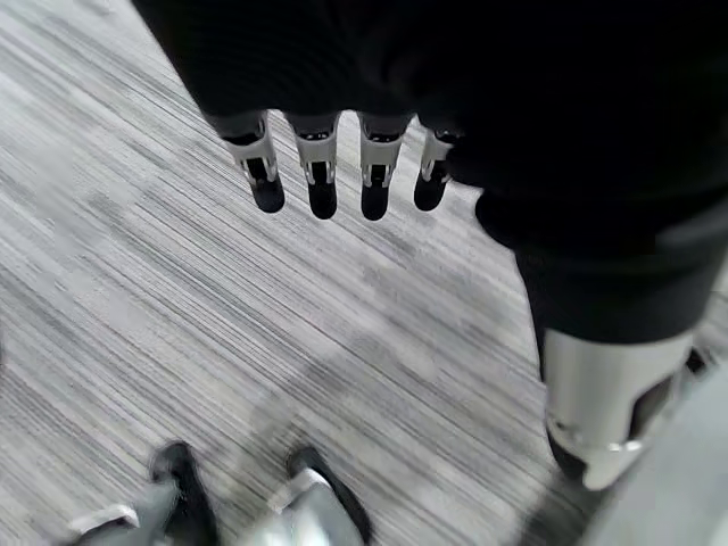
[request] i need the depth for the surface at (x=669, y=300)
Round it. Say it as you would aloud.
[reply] Six centimetres.
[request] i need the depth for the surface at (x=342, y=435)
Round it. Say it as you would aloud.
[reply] Fifty-seven centimetres.
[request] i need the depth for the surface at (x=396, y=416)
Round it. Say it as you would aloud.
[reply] Fifty-seven centimetres.
